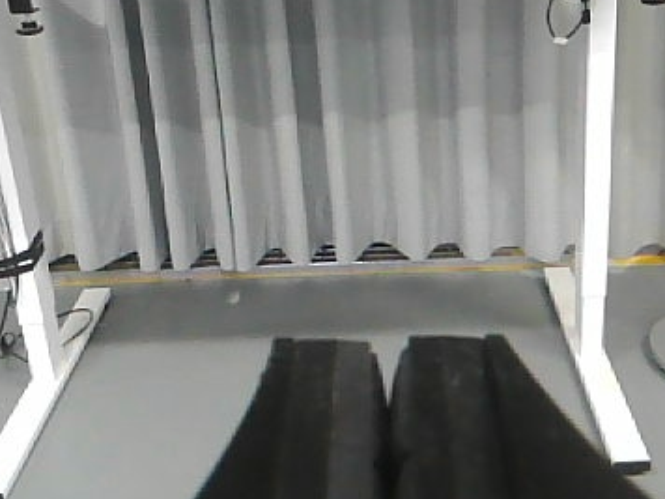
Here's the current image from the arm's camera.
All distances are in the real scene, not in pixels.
d(the spot at pixel 355,34, the spot at pixel 301,318)	0.6 m.
the spot at pixel 83,49 distance from viewpoint	2.0 m.
camera-to-spot at pixel 79,243 distance	2.2 m.
the spot at pixel 617,380 distance from viewpoint	1.8 m.
the spot at pixel 83,255 depth value	2.3 m.
